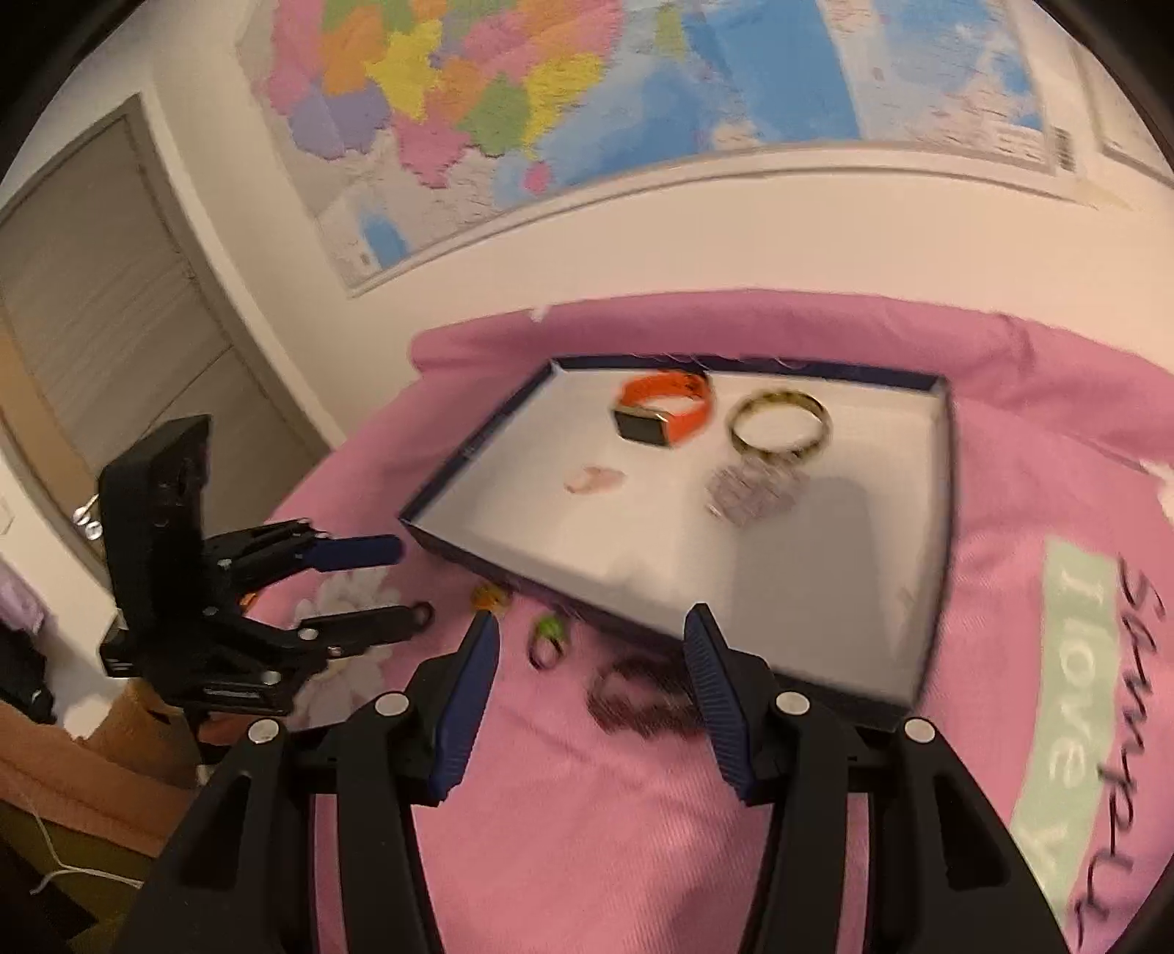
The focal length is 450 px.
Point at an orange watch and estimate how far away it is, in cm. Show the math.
Position in the image: (637, 422)
Edges: (612, 408), (712, 408)
Size in the image = 712 - 612 = 100 px
Actual size ≈ 6.3 cm
Distance from the camera = focal length × actual size / size in the image = 450 × 6.3 / 100 = 28.4 cm
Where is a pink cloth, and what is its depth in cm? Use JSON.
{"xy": [572, 839], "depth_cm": 13.9}
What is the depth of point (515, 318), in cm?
46.5
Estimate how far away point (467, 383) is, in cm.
49.2
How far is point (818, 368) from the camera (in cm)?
23.5
